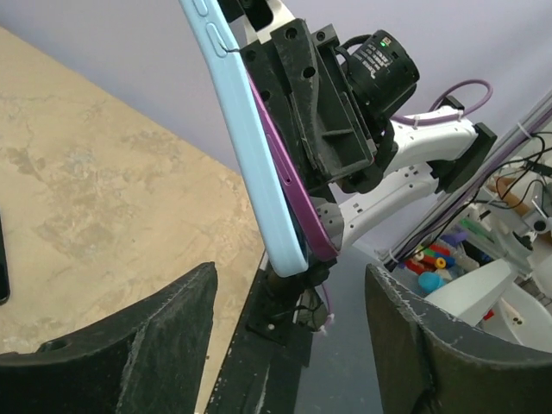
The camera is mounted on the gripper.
how far the light blue case at (209, 25) from gripper fingers
In inches, please. Just the number.
3.7
